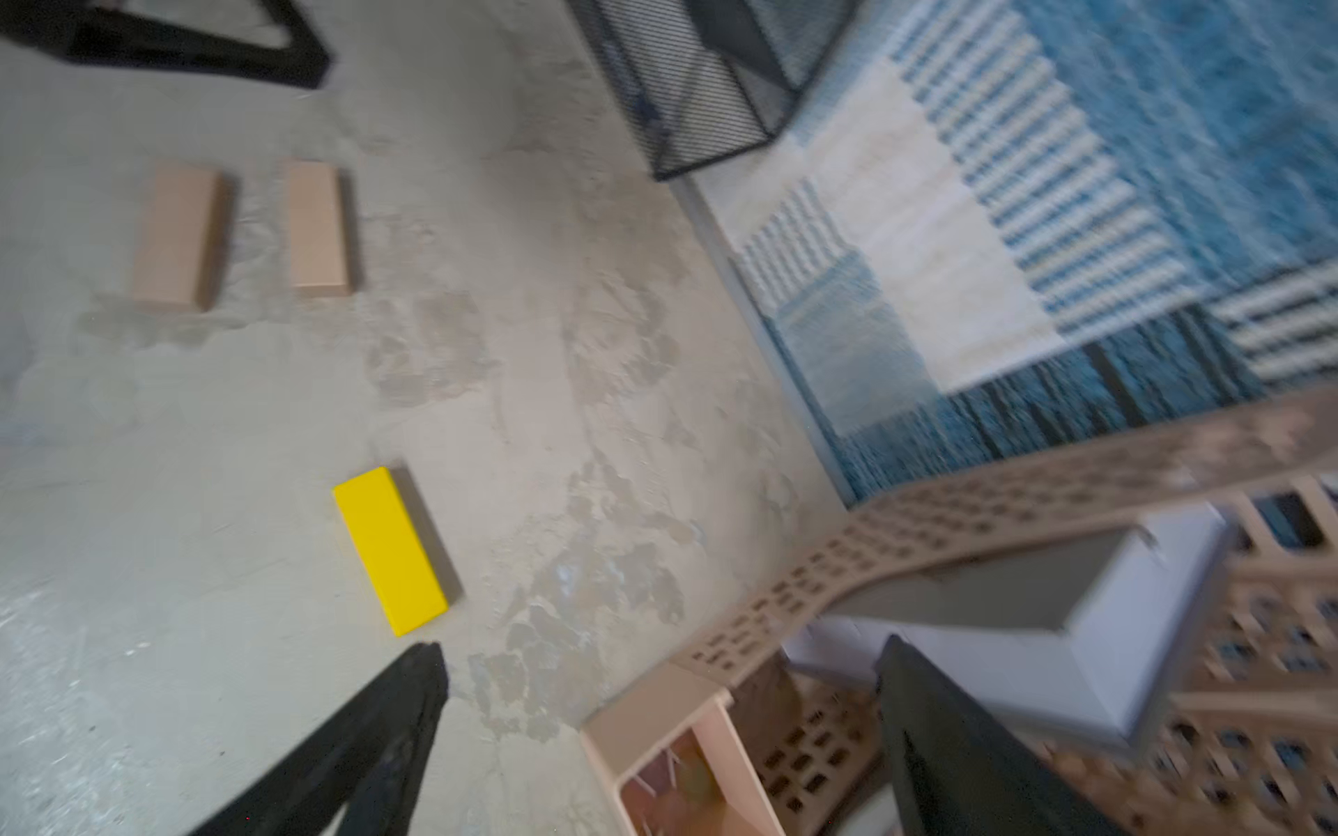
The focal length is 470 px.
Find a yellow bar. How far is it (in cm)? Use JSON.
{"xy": [369, 500], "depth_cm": 28.0}
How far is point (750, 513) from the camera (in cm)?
39.1
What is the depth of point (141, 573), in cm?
24.6
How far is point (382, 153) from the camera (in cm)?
36.5
